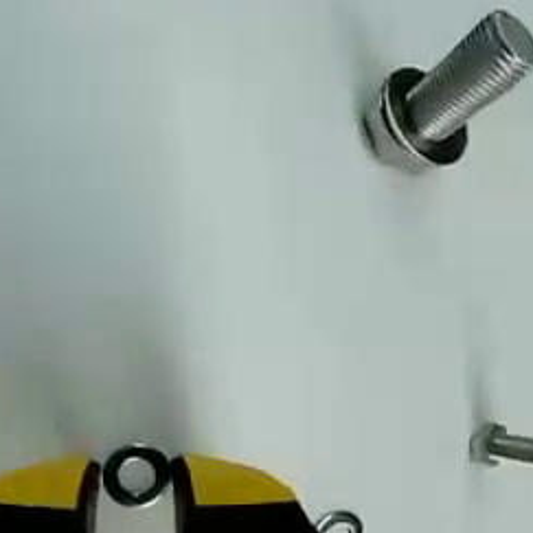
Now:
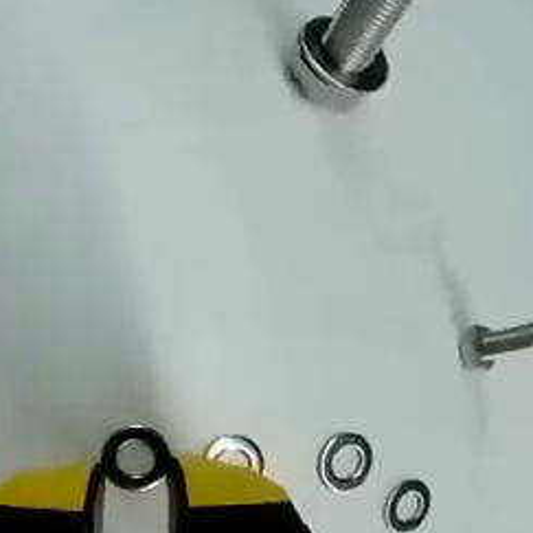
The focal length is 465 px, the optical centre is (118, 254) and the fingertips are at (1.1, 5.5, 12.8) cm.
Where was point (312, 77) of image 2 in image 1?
[386, 134]
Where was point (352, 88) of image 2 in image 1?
[424, 156]
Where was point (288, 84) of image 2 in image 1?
[360, 133]
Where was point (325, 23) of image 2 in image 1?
[414, 79]
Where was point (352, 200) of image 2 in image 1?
[400, 275]
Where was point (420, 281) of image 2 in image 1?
[448, 370]
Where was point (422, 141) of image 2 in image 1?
[482, 220]
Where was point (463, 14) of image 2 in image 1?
out of view
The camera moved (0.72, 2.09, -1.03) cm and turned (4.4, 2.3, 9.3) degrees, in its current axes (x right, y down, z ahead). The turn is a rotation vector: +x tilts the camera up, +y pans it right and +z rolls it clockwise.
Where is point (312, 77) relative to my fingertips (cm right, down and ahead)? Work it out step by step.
In image 1: (386, 134)
Lens distortion: noticeable, but triangulation still works here
With the camera's turn undone = (386, 134) rotated by (-4.4, -2.3, -9.3) degrees = (338, 135)
Disparity in y = 135 - 77 = 58 px
Pixels from centre = 135 - 254 = -119 px
Depth = (focal length * move down - pixels from centre * move ahead) / disparity = (465 * 2.09 - (-119) * (-1.03)) / 58 = (971.85 - 122.57) / 58 = 849.28 / 58 = 14.6 cm
Right of the camera: about 6.9 cm
Down from the camera: about -6.2 cm
From the fingertips = (right, down, depth) - fingertips = (6.9, -6.2, 14.6) - (1.1, 5.5, 12.8) = (5.8, -11.7, 1.8) cm
Between the fingers? no
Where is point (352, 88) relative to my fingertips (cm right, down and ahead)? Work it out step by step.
In image 1: (424, 156)
Lens distortion: noticeable, but triangulation still works here
With the camera's turn undone = (424, 156) rotated by (-4.4, -2.3, -9.3) degrees = (377, 150)
Disparity in y = 150 - 88 = 62 px
Pixels from centre = 150 - 254 = -104 px
Depth = (focal length * move down - pixels from centre * move ahead) / disparity = (465 * 2.09 - (-104) * (-1.03)) / 62 = (971.85 - 107.12) / 62 = 864.73 / 62 = 13.9 cm
Right of the camera: about 8.1 cm
Down from the camera: about -5.8 cm
From the fingertips = (right, down, depth) - fingertips = (8.1, -5.8, 13.9) - (1.1, 5.5, 12.8) = (7.0, -11.3, 1.1) cm
Between the fingers? no
